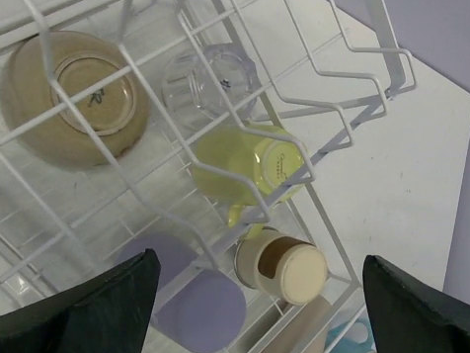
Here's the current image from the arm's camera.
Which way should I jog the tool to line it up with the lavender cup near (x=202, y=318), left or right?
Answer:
left
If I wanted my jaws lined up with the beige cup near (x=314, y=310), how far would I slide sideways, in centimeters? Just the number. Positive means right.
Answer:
+5.6
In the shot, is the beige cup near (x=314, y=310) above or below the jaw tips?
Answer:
Below
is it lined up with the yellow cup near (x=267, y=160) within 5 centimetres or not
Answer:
No
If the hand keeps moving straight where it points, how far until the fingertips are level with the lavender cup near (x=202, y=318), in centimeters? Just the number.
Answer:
4.2
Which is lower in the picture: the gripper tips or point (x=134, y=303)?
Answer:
Point (x=134, y=303)
